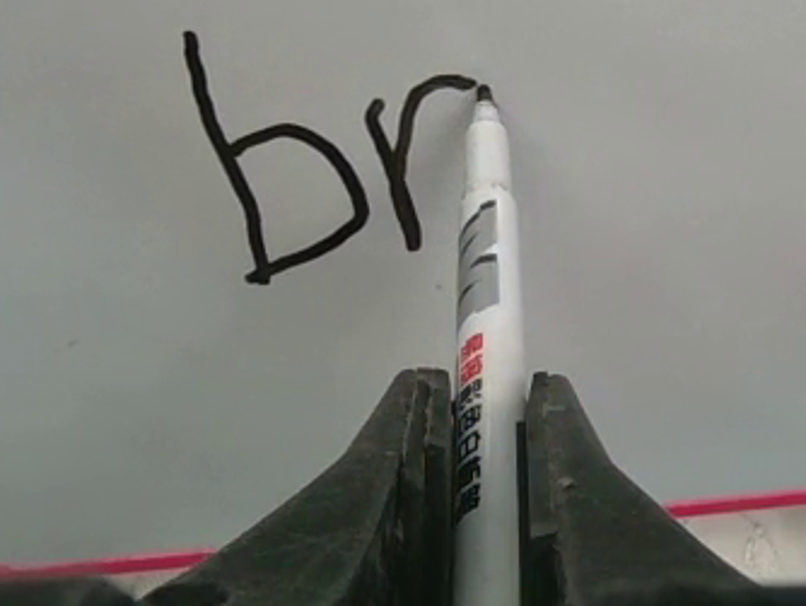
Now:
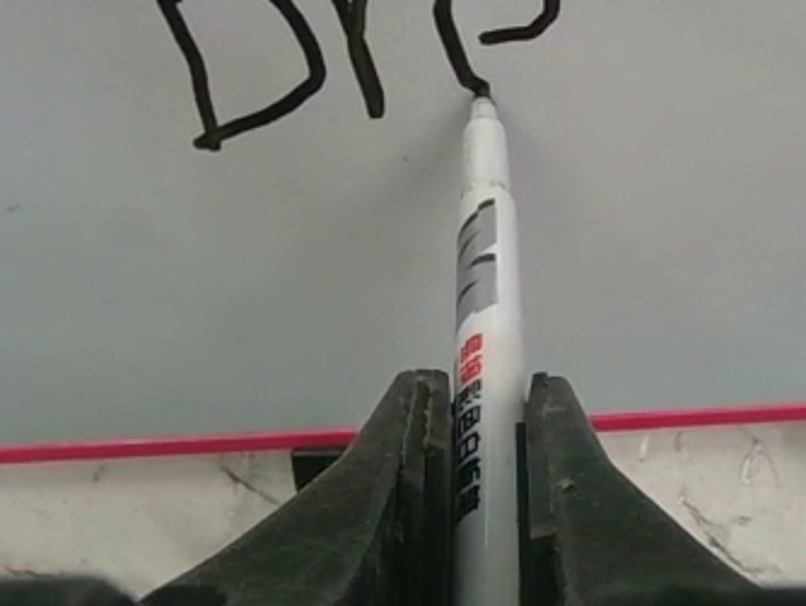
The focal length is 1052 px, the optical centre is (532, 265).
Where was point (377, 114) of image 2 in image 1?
[414, 247]
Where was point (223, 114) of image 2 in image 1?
[273, 252]
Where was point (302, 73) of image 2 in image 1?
[347, 214]
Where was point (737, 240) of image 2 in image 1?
[738, 344]
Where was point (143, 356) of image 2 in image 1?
[187, 473]
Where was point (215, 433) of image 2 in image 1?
hidden
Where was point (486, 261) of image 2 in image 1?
moved
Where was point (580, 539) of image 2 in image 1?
on the gripper
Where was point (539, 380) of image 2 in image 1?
on the gripper
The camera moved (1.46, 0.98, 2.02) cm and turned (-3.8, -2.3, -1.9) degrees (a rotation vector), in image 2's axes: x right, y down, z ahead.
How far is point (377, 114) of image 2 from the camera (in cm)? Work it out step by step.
Same point in image 1: (414, 247)
Lens distortion: small
Without the rotation = (414, 247) rotated by (3.8, 2.3, 1.9) degrees = (458, 174)
Parallax in x = 458 - 377 = 81 px
Pixels from centre = 458 - 532 = -74 px
Depth = (focal length * move right - pixels from centre * move ahead) / parallax = (1052 * 1.46 - (-74) * 2.02) / 81 = (1535.92 - (-149.48)) / 81 = 1685.4 / 81 = 20.8 cm
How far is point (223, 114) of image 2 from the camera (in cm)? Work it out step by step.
Same point in image 1: (273, 252)
Lens distortion: small
Without the rotation = (273, 252) rotated by (3.8, 2.3, 1.9) degrees = (318, 175)
Parallax in x = 318 - 223 = 95 px
Pixels from centre = 318 - 532 = -214 px
Depth = (focal length * move right - pixels from centre * move ahead) / parallax = (1052 * 1.46 - (-214) * 2.02) / 95 = (1535.92 - (-432.28)) / 95 = 1968.2 / 95 = 20.7 cm
